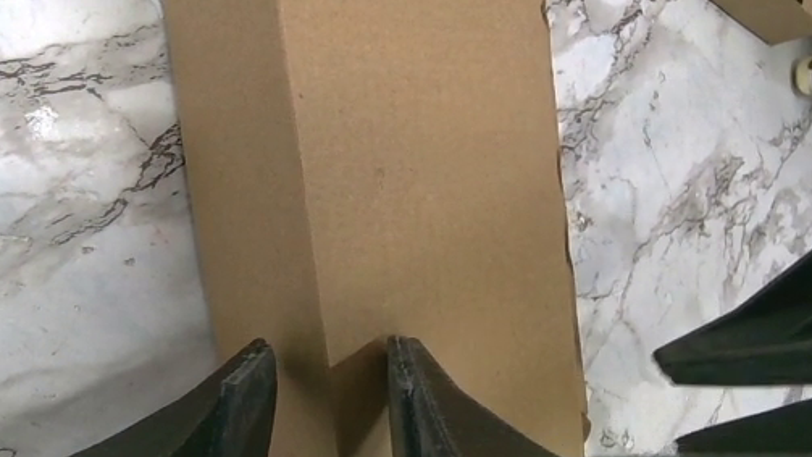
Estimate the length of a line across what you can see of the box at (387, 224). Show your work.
Real size ≈ 10.4 cm
Edges: (199, 245), (563, 205)
Size in pixels = √((563 − 199)² + (245 − 205)²) = 366 px
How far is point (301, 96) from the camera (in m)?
0.133
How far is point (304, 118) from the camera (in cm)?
13.4
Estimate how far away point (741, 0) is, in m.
0.348
